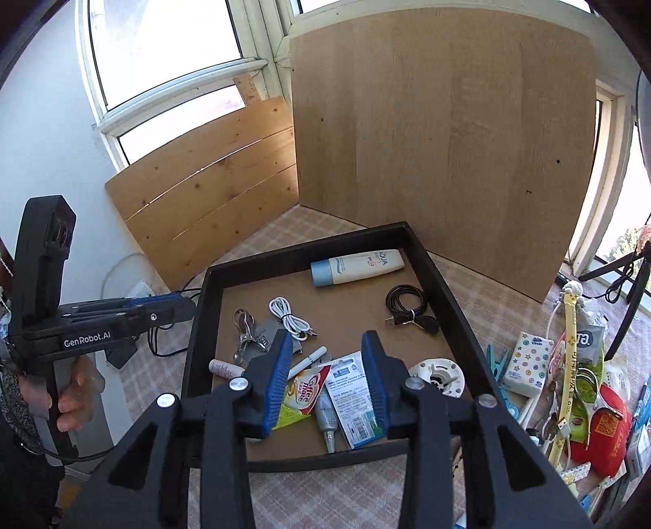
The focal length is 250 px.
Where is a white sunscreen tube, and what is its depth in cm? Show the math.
Location: (358, 267)
Edge pixels: (310, 276), (401, 257)
Apparent span = sqrt((401 - 310)^2 + (276 - 257)^2) = 93 px
True span: about 14.2 cm
Depth = focal length * true span / apparent span = 250 * 14.2 / 93 = 38.2 cm
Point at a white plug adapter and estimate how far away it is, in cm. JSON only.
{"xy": [438, 376], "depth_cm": 22.1}
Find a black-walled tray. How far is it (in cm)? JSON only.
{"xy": [435, 280], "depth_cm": 30.5}
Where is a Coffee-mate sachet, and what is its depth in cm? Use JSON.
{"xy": [303, 392], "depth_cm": 25.7}
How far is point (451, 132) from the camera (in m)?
0.278
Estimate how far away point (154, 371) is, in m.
0.324
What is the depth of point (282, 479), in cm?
20.0
